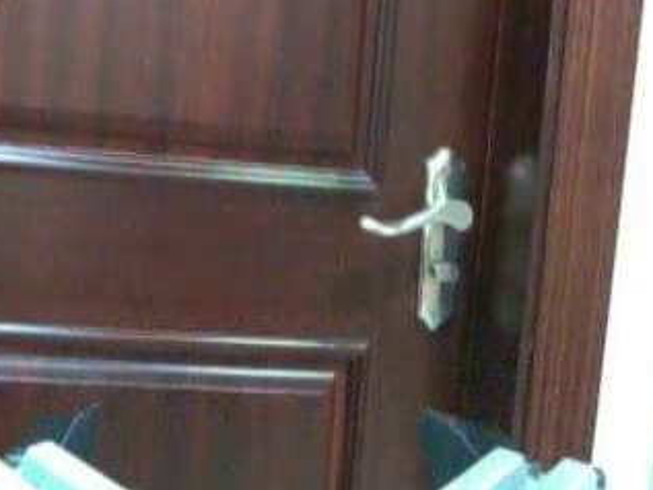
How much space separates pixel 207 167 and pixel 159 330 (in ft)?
0.446

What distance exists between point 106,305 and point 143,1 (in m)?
0.235

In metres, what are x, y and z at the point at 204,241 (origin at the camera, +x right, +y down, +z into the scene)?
(-0.128, -0.003, 0.681)

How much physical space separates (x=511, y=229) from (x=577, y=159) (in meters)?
0.083

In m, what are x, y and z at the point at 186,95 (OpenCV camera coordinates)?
(-0.144, -0.114, 0.661)

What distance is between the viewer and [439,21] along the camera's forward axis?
2.347 feet

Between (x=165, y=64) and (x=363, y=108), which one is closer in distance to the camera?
(x=165, y=64)

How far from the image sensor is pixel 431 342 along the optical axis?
75.5 centimetres

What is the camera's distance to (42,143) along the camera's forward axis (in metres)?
0.631

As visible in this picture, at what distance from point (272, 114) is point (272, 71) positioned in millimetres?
33

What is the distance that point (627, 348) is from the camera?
70.6 cm

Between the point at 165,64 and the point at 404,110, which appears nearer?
the point at 165,64

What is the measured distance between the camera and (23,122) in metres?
0.624

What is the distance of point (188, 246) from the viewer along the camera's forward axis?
67.7 centimetres

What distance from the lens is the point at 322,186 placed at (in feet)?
2.312

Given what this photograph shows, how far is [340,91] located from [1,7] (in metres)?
0.347

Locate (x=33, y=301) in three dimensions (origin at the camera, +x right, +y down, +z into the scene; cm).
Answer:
(-29.8, 4.4, 64.5)

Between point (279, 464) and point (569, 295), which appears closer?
point (569, 295)

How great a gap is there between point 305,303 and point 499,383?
0.203 metres

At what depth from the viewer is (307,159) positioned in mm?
699

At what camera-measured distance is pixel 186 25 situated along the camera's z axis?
65.3cm
